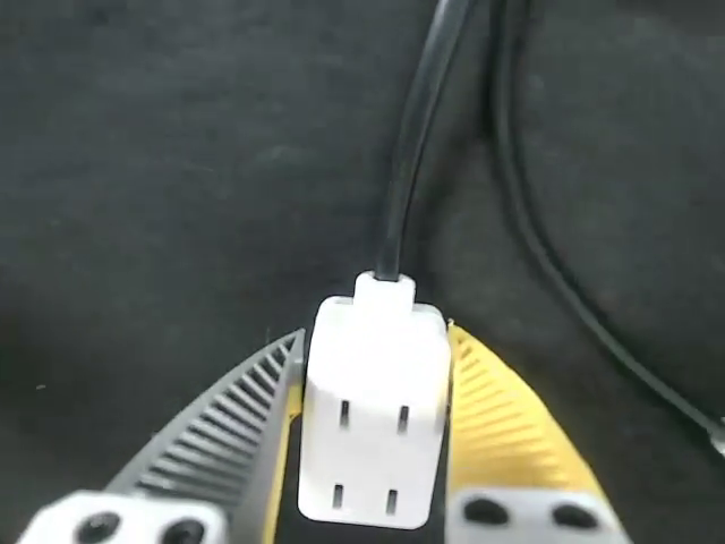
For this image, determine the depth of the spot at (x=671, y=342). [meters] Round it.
It's about 0.12 meters away.
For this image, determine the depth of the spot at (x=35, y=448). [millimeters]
About 183 millimeters.
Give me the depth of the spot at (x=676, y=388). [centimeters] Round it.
I'd estimate 13 centimeters.
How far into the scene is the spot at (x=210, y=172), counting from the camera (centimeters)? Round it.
It's about 13 centimeters away.
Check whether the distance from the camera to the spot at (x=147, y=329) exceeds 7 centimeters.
Yes
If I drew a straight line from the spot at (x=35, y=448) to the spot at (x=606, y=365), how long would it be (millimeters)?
Roughly 189 millimeters.
